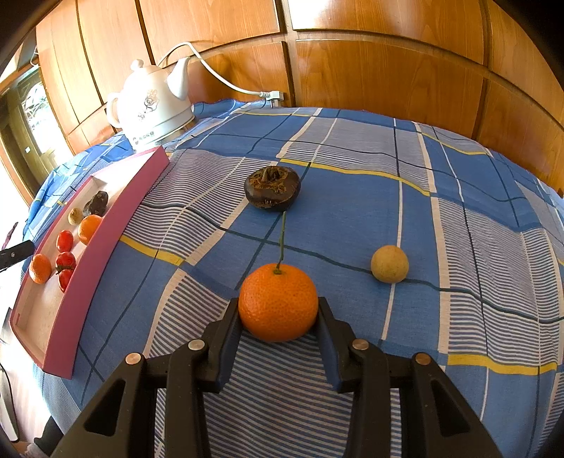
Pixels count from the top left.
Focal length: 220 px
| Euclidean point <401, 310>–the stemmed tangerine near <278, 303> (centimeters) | 8 |
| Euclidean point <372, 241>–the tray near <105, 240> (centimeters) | 23 |
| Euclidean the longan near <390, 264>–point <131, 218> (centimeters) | 24 |
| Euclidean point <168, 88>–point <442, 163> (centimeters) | 45 |
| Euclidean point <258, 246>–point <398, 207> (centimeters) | 12 |
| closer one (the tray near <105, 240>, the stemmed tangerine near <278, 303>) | stemmed tangerine |
